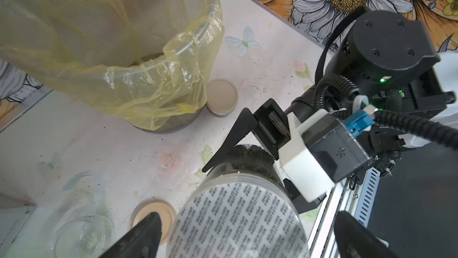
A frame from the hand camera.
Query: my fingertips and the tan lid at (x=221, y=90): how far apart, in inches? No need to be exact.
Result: About 14 in straight-line.
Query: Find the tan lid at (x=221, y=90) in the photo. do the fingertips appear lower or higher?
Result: The fingertips are lower in the photo.
